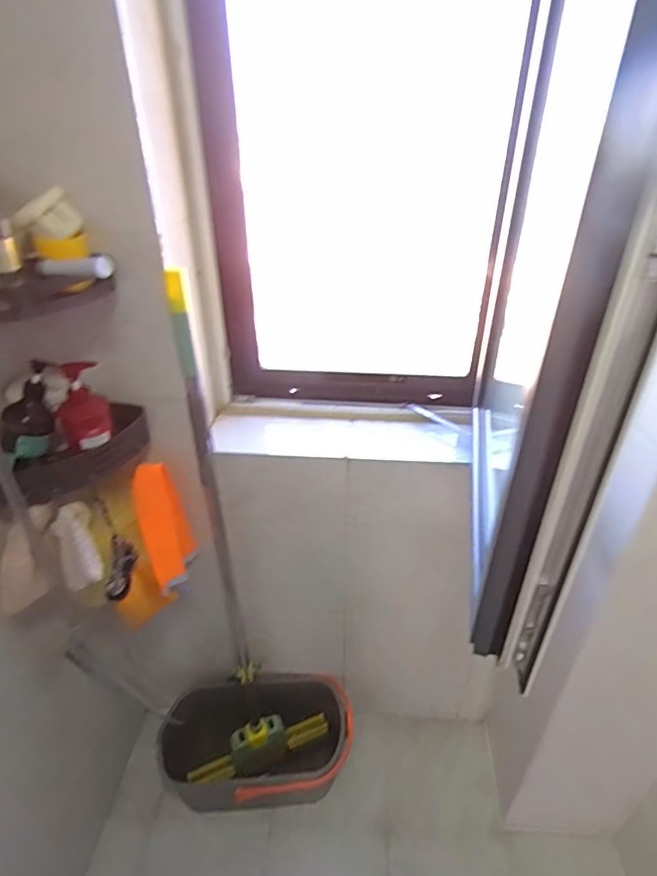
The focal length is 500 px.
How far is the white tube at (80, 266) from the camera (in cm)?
67.1
